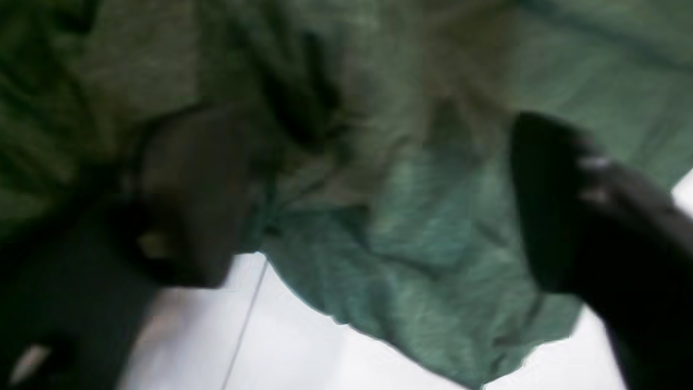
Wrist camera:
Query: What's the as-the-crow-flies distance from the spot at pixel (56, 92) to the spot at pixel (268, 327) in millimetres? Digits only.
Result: 140
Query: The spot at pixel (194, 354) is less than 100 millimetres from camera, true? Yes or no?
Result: no
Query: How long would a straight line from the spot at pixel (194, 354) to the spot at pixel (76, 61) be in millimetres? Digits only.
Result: 154
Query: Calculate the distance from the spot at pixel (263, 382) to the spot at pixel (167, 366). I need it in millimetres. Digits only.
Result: 49
